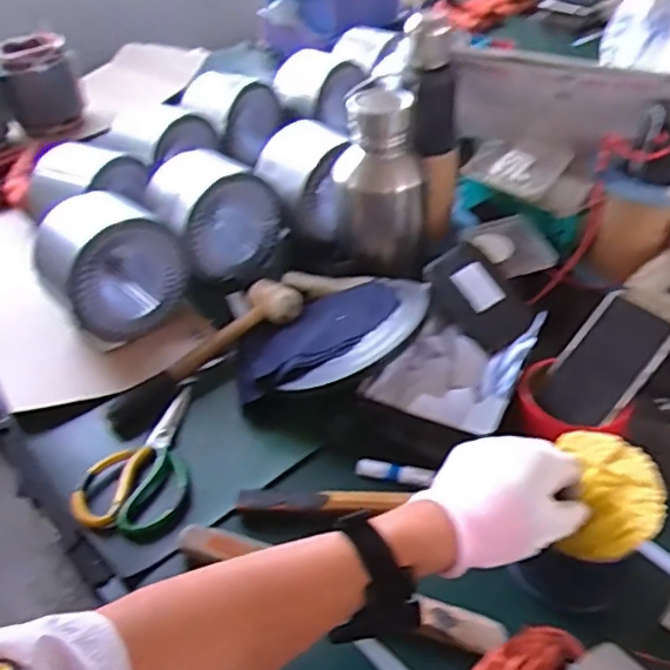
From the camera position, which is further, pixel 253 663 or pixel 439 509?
pixel 439 509

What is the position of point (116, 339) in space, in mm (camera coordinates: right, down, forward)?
(-266, 5, 826)

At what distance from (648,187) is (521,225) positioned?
0.542ft

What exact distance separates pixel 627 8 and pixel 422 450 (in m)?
1.05

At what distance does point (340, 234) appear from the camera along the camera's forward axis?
927mm

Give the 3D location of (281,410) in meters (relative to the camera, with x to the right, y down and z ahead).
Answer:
(-0.055, 0.078, 0.699)

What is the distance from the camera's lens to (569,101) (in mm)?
862

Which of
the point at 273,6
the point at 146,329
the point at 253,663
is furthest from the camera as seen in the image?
the point at 273,6

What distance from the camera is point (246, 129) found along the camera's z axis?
1.14m

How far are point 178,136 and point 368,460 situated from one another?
607mm

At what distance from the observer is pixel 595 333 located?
26.69 inches

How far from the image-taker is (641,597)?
552 mm

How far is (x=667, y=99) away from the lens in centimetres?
76.7

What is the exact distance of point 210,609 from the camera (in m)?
0.40

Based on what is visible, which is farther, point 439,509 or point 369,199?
point 369,199

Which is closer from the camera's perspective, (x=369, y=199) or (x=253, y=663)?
(x=253, y=663)

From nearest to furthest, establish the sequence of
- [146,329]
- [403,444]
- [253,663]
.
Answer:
[253,663]
[403,444]
[146,329]

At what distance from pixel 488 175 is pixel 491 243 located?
157 mm

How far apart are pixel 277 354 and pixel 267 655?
14.78 inches

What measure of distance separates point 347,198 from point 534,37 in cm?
109.9

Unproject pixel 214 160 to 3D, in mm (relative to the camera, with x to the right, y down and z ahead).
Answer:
(-149, -216, 839)

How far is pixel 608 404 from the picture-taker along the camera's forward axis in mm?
646

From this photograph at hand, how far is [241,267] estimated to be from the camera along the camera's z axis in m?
0.93
